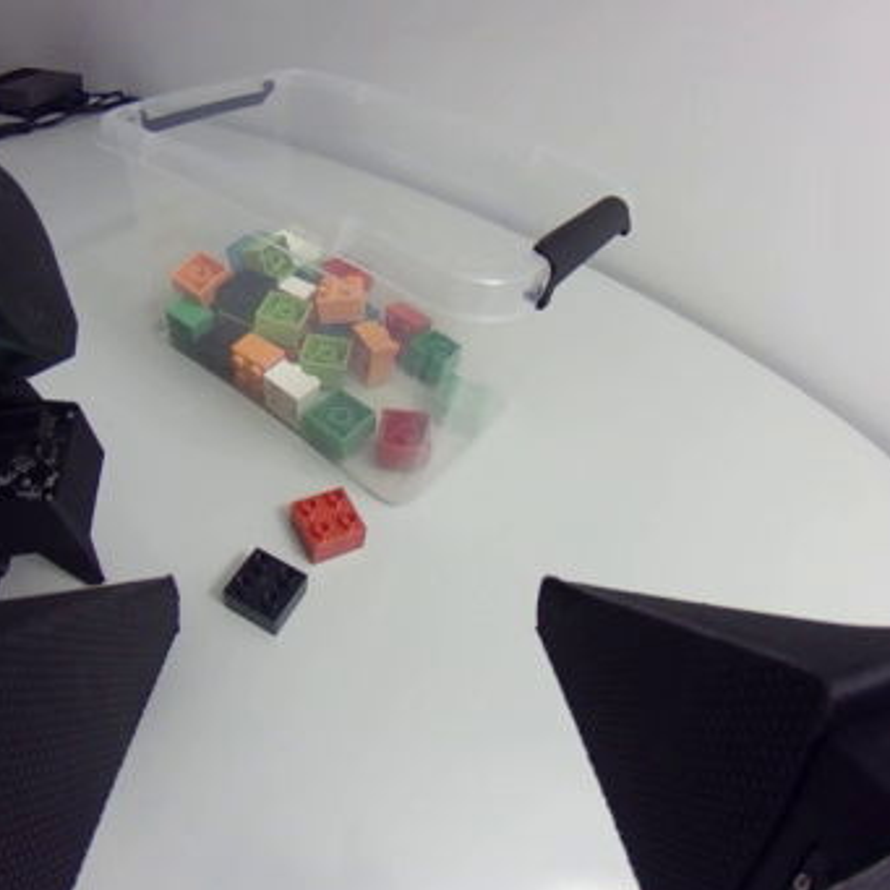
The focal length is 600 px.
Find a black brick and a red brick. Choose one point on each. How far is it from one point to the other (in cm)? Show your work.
Black brick: at (264, 588), depth: about 28.9 cm
Red brick: at (324, 525), depth: about 31.5 cm
Offset in the image plane: about 4.1 cm
Depth offset = 31.5 - 28.9 = 2.6 cm
Straight-line distance = sqrt(offset in the image plane^2 + depth offset^2) = sqrt(4.1^2 + 2.6^2) = 4.9 cm
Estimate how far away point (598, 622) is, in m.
0.080
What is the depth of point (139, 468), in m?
0.350
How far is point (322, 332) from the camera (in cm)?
29.5
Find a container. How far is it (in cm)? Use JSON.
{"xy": [335, 118], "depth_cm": 40.2}
